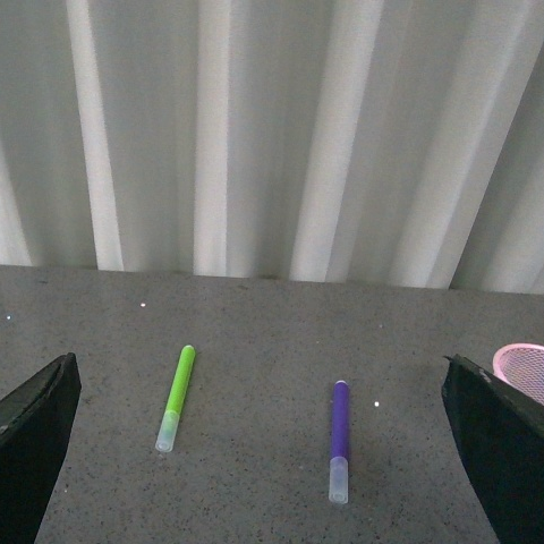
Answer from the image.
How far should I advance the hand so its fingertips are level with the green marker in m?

Approximately 0.224 metres

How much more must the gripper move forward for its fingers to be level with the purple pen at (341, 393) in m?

Approximately 0.270 metres

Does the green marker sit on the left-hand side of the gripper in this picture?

Yes

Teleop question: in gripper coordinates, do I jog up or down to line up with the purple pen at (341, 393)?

Down

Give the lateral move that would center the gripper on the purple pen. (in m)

0.122 metres to the right

